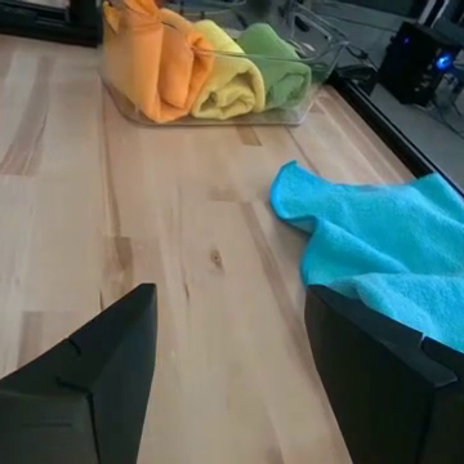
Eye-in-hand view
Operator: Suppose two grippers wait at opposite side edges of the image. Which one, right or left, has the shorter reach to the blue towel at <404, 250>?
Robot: right
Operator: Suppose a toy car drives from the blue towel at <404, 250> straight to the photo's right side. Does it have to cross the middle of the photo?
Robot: no
